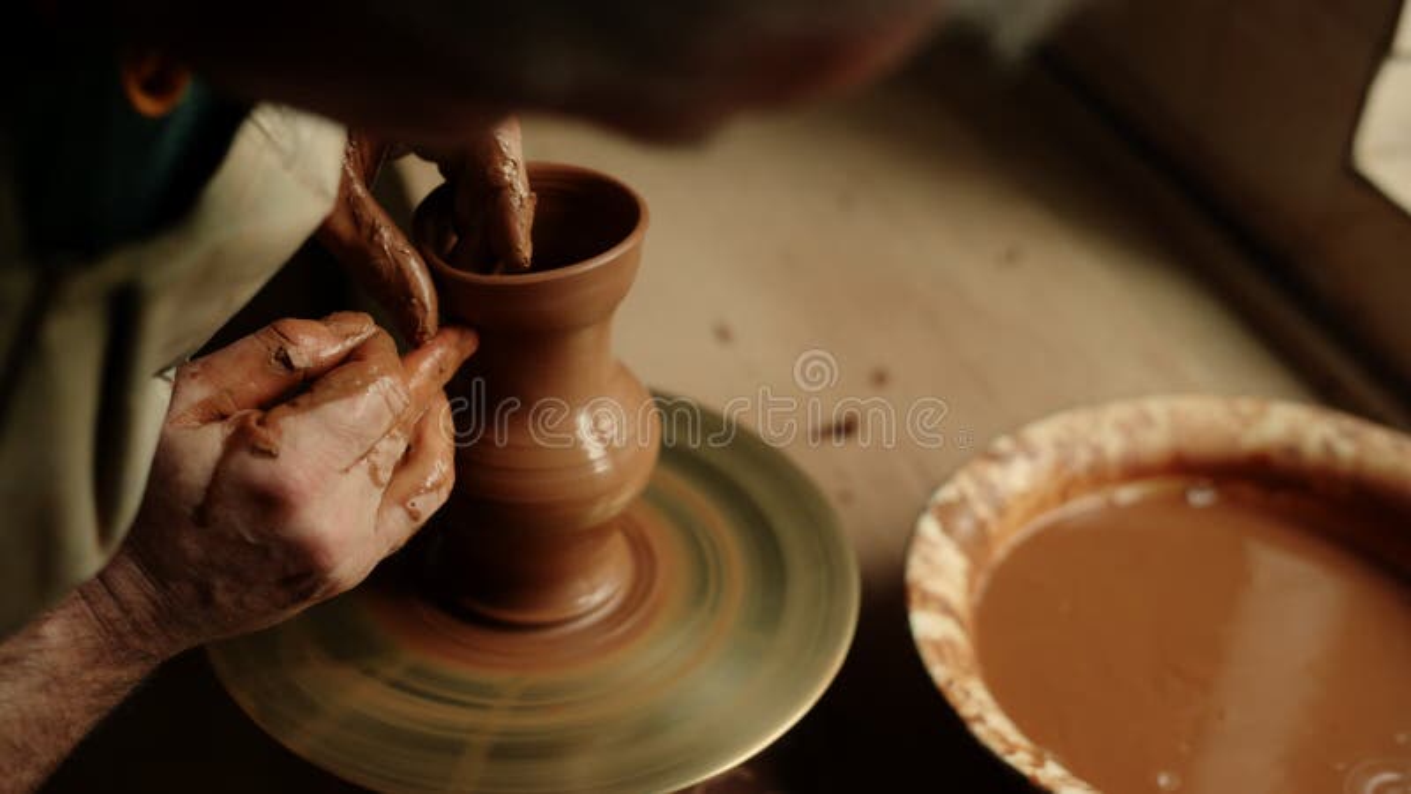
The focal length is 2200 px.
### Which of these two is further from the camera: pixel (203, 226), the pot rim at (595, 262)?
The pot rim at (595, 262)

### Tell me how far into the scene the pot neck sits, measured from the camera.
0.848 meters

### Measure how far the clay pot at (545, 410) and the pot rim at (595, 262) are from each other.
0.074 meters

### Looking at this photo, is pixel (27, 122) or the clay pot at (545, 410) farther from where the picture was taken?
The clay pot at (545, 410)

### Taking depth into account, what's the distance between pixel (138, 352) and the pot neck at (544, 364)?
0.210 meters

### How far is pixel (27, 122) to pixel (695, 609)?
0.386 meters

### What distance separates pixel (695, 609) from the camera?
0.914 meters

